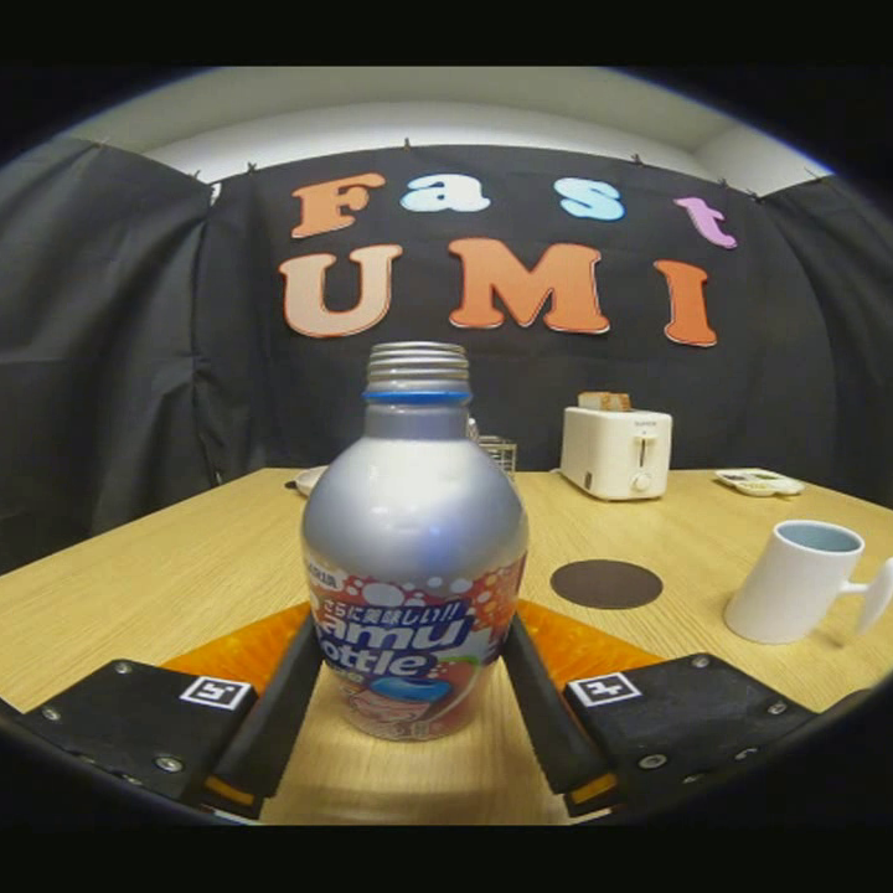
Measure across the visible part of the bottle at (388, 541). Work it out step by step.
Actual size ≈ 6.0 cm
Opposite edges: (303, 541), (527, 541)
Size in the image = 527 - 303 = 224 px
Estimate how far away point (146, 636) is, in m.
0.215
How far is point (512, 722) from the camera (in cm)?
14.7
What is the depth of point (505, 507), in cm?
10.3
